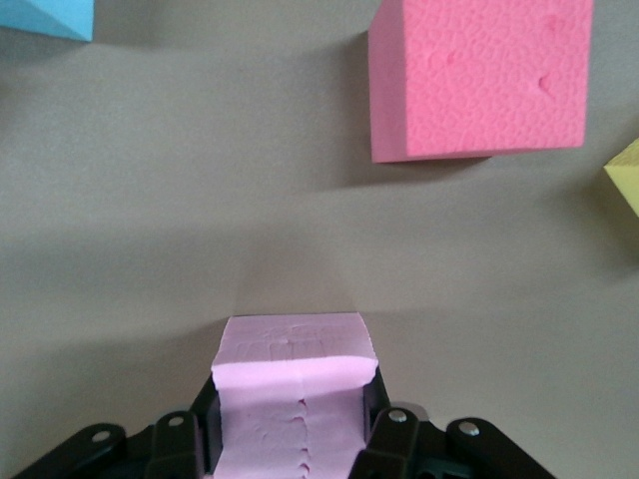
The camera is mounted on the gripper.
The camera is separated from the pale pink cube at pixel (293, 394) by 0.135 m.
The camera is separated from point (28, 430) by 0.194 m.
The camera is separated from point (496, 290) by 0.196 m.
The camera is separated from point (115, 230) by 0.178 m.
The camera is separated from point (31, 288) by 0.180 m.
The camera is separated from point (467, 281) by 0.194 m.
